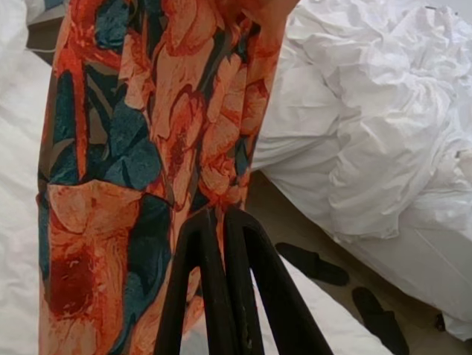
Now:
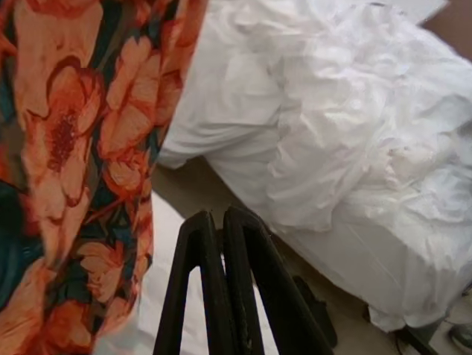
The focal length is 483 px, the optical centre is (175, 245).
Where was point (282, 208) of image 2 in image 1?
[345, 217]
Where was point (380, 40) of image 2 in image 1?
[436, 43]
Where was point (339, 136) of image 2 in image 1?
[403, 140]
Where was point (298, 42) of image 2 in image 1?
[353, 51]
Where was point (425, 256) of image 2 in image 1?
out of view
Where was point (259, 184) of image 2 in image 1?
[320, 195]
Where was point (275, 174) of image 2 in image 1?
[336, 183]
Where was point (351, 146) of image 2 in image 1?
[416, 150]
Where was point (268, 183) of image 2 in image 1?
[330, 193]
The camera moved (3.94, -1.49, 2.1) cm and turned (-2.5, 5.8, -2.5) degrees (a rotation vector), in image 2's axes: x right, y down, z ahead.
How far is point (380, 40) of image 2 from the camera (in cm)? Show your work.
In image 1: (436, 43)
Lens distortion: small
Without the rotation = (436, 43) rotated by (2.5, -5.8, 2.5) degrees = (389, 39)
Parallax in x = 389 - 380 = 9 px, too small to triangulate
Depth ≈ 147.6 cm
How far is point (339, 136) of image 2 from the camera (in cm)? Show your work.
In image 1: (403, 140)
Lens distortion: small
Without the rotation = (403, 140) rotated by (2.5, -5.8, 2.5) degrees = (352, 131)
Parallax in x = 352 - 339 = 13 px
Pixels from centre = 352 - 175 = 177 px
Depth = (focal length · move right - pixels from centre · move ahead) / parallax = (483 · 3.94 - 177 · 2.1) / 13 = (1903.02 - 371.7) / 13 = 1531.32 / 13 = 117.8 cm
